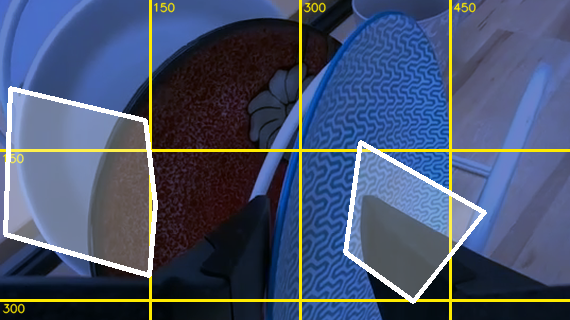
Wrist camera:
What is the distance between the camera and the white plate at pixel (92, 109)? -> ~8.0 in
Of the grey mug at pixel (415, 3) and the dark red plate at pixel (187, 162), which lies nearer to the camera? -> the dark red plate
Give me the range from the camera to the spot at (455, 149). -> ~12.9 in
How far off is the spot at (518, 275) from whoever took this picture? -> ~2.4 in
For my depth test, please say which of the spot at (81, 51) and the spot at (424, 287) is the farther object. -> the spot at (81, 51)
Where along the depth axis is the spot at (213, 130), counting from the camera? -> ~7.0 in
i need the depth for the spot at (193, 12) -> ~9.1 in
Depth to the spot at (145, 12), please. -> ~8.3 in
